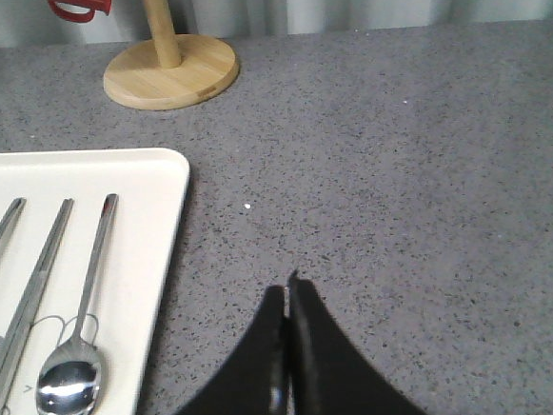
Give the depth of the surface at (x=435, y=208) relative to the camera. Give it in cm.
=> 36.2 centimetres
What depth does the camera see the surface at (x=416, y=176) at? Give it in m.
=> 0.389 metres
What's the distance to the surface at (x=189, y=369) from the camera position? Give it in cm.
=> 28.6 centimetres
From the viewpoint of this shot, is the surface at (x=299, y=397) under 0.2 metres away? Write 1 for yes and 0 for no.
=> 1
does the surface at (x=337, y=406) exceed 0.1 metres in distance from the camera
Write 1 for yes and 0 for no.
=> 0
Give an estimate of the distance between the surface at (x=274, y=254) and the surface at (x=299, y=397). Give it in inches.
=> 10.0 inches
